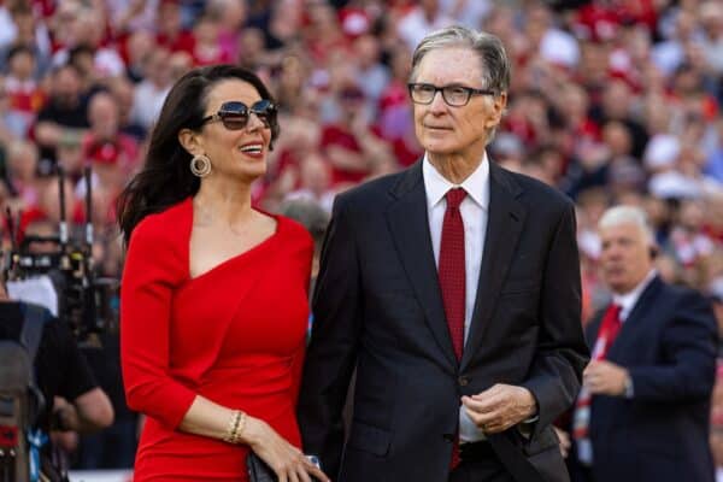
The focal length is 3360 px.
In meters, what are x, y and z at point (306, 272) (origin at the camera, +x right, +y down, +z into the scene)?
(-0.17, 0.10, 10.53)

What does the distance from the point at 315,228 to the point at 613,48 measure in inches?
943

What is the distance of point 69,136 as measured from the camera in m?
25.8

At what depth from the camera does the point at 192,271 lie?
1004 cm

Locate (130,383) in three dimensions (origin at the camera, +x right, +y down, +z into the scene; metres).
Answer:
(-0.67, 0.42, 9.80)

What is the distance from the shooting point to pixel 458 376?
10242 mm

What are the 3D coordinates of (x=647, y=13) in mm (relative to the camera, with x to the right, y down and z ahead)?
(3328, -2642, 39125)

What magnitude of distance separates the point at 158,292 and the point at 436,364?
3.19ft

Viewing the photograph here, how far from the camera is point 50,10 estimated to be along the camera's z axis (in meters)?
29.0

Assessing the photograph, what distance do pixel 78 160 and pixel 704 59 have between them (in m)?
13.7

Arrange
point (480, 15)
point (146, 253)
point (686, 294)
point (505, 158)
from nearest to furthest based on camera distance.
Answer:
point (146, 253), point (686, 294), point (505, 158), point (480, 15)

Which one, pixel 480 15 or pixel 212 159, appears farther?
pixel 480 15

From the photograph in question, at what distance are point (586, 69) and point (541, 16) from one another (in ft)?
2.51

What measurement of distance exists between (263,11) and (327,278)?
22352 millimetres

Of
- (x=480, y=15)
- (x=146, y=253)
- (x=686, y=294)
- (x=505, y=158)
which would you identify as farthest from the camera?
(x=480, y=15)

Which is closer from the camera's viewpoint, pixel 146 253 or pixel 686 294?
pixel 146 253

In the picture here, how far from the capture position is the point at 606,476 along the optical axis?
1535 centimetres

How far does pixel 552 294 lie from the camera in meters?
10.5

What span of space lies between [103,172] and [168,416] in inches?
606

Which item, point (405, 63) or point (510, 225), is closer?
point (510, 225)

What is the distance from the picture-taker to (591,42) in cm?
3700

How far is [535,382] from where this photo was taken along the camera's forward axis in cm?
1032

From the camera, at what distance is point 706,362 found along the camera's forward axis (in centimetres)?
1537
